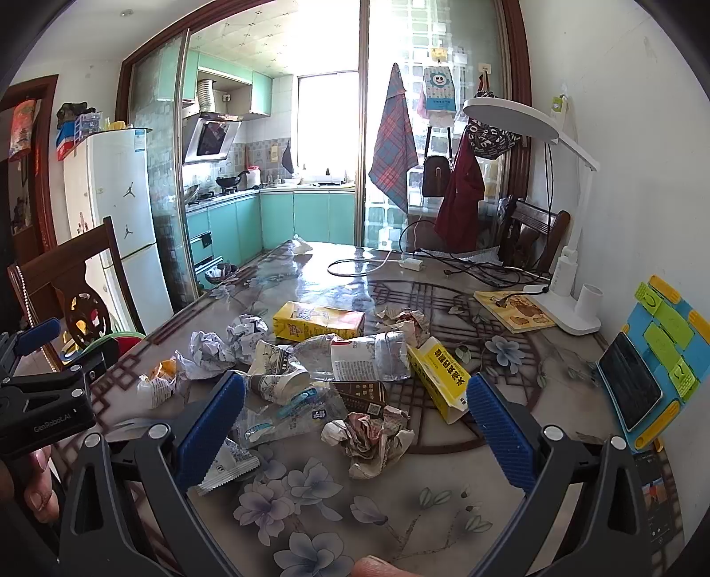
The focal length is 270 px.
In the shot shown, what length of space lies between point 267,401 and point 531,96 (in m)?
1.398

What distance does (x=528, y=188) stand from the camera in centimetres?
93.9

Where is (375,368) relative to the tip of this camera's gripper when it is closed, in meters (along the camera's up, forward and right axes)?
(-0.040, 0.167, 0.020)

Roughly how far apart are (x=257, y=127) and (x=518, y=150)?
3.265m

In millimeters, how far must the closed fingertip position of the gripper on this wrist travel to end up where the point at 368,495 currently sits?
161

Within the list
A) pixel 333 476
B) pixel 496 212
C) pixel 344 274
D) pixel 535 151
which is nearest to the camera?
pixel 333 476

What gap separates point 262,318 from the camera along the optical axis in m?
0.469

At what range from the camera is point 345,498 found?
19.9 centimetres

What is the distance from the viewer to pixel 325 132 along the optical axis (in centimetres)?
282.3

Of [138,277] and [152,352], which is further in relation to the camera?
[138,277]

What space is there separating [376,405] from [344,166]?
3140mm

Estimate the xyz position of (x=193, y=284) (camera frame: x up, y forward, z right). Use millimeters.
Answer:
(114, 1789, -1222)

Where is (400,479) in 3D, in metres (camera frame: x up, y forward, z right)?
(-0.172, 0.218, 0.043)

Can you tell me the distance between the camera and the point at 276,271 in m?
0.657

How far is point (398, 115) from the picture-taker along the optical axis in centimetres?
99.3

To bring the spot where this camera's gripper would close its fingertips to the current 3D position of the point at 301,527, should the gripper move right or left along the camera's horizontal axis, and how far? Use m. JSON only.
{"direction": "left", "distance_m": 0.048}

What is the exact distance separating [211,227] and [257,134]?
5.677 feet

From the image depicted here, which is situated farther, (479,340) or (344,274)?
(344,274)

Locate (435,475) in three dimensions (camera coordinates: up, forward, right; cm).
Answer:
(-17.2, 21.8, 7.8)

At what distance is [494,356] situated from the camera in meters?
0.383

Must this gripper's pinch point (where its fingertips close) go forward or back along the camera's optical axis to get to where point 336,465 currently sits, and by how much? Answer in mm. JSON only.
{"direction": "forward", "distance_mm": 103}

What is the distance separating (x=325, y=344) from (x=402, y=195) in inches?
39.18

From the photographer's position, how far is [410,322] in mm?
356

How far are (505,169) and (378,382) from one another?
3.862ft

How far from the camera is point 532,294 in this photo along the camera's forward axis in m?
0.537

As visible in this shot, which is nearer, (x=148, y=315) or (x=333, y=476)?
(x=333, y=476)

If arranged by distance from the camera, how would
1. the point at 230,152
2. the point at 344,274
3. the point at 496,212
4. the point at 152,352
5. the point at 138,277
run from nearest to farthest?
the point at 152,352 → the point at 344,274 → the point at 496,212 → the point at 138,277 → the point at 230,152
